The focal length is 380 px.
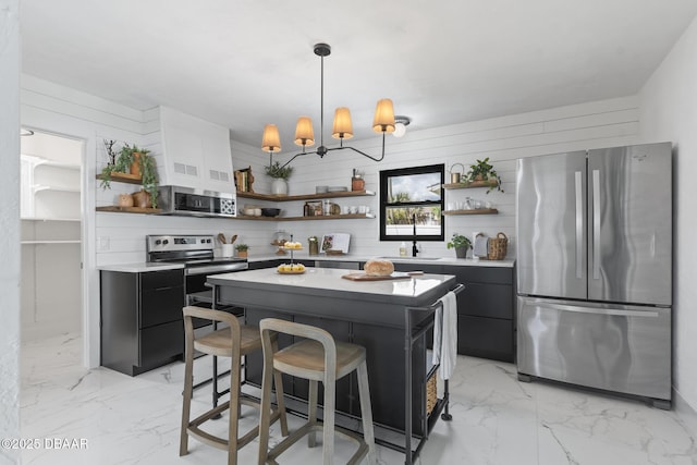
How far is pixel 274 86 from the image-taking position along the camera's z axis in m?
3.41

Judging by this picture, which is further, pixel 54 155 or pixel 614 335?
pixel 54 155

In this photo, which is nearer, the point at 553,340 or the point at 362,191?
the point at 553,340

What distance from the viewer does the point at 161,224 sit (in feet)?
13.7

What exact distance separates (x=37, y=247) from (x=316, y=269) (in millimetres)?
3572

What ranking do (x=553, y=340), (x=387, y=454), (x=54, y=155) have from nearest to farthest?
(x=387, y=454)
(x=553, y=340)
(x=54, y=155)

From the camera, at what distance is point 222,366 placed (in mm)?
3621

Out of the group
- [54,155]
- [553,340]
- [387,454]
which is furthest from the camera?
[54,155]

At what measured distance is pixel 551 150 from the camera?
4.04m

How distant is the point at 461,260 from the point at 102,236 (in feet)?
11.8

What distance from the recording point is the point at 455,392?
118 inches

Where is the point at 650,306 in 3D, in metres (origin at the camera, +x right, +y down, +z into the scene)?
(2.23, 0.55, 2.79)

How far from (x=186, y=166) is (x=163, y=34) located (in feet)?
5.65

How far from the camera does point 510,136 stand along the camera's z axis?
13.9 ft

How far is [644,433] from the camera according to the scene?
2375 millimetres

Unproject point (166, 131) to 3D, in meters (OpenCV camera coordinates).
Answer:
(-1.88, -1.04, 3.90)

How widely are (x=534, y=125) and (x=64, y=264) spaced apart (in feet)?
18.7

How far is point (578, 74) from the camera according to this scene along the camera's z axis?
10.4 feet

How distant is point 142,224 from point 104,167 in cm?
67

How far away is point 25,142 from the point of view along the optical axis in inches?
165

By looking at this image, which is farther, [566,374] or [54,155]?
[54,155]

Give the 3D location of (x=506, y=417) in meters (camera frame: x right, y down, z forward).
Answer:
(1.08, 1.26, 2.58)

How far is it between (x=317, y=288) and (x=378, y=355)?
2.02 feet
